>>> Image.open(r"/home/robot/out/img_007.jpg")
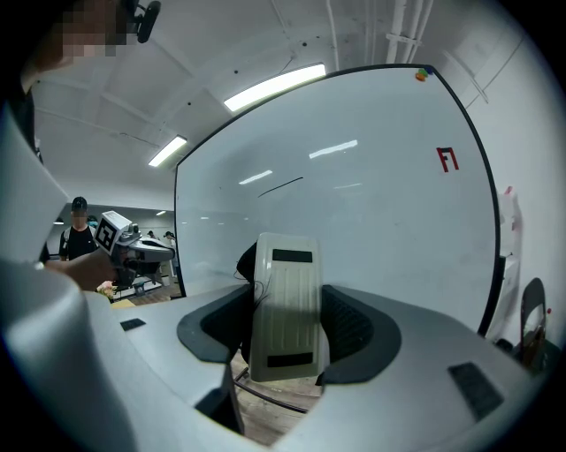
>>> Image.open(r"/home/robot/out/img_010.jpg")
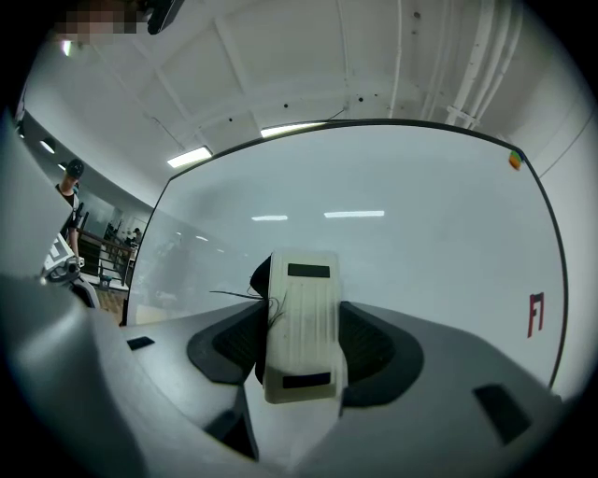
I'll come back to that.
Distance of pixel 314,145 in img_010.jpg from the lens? 240 millimeters
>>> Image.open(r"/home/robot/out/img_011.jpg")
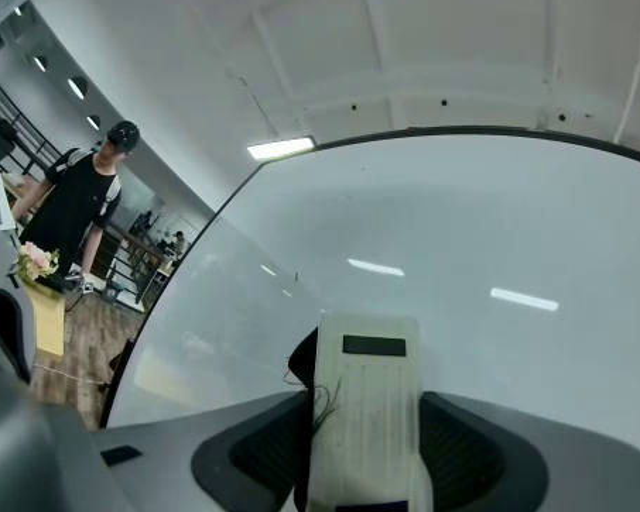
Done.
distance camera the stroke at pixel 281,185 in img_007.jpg 339 millimeters
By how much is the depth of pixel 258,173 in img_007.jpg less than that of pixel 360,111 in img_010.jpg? 1032 millimeters
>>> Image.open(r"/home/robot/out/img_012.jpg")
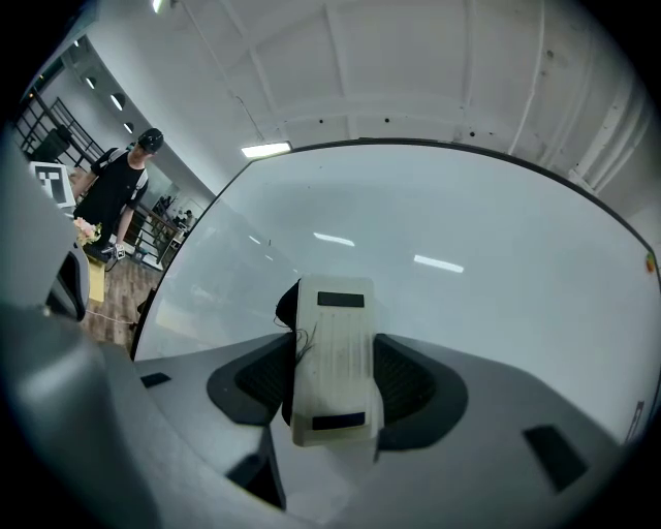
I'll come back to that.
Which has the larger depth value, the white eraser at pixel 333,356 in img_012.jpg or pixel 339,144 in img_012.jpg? Pixel 339,144 in img_012.jpg
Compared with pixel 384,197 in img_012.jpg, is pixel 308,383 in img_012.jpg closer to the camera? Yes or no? Yes
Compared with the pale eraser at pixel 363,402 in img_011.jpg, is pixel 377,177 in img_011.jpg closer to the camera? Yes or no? No
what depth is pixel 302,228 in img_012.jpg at 210 millimeters
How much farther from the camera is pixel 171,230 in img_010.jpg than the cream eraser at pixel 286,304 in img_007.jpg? 221 millimeters
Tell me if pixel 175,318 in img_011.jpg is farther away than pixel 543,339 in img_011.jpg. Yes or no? Yes
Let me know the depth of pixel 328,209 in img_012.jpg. 211 millimeters
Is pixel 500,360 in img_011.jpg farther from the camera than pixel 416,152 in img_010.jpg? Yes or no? No
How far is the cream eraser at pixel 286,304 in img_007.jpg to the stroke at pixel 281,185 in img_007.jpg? 293 millimeters
